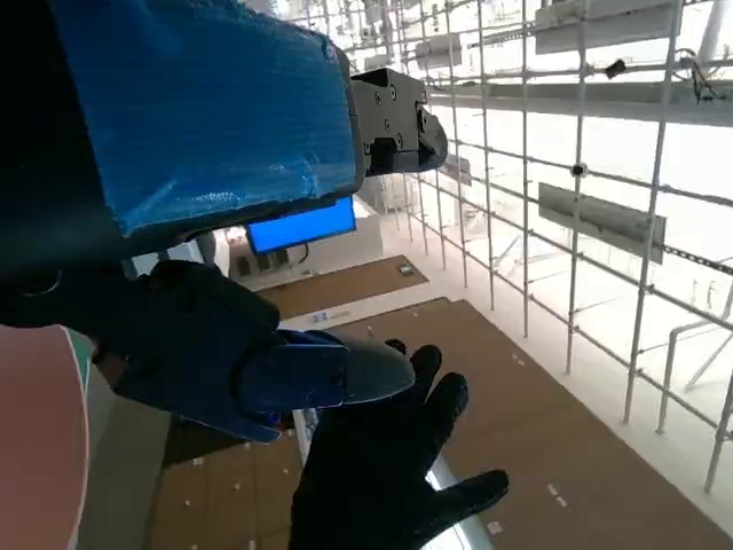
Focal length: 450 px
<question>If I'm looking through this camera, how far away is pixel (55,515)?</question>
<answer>It's roughly 25.9cm from the lens.</answer>
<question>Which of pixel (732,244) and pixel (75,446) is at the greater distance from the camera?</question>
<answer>Pixel (732,244) is the farther one.</answer>
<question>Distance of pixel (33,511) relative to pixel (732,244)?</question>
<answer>About 314.6cm, straight-line.</answer>
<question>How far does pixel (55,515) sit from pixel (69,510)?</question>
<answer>Around 0.7cm, point to point.</answer>
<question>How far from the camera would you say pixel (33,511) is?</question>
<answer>It's roughly 25.9cm from the lens.</answer>
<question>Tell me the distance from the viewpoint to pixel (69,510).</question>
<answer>About 26.2cm from the camera.</answer>
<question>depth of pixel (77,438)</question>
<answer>28.9cm or so.</answer>
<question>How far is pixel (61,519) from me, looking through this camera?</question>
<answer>Pixel (61,519) sits about 25.8cm away.</answer>
